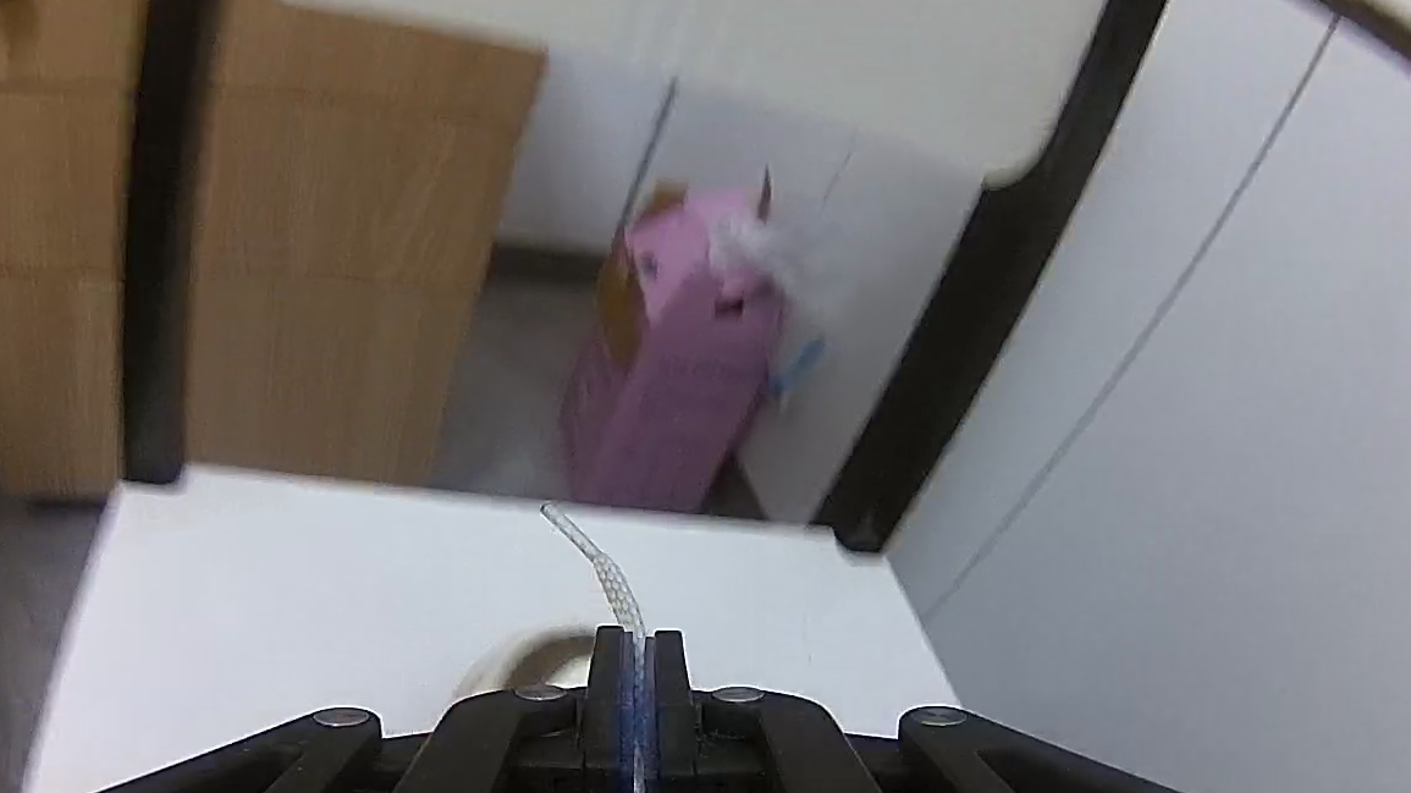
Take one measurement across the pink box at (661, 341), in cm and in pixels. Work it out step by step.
Physical size ≈ 18.1 cm
Edges: (598, 323), (768, 373)
Size in the image = √((768 − 598)² + (373 − 323)²) = 177 px
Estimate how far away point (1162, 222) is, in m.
0.508
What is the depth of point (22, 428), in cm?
61.9
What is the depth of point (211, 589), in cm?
29.3
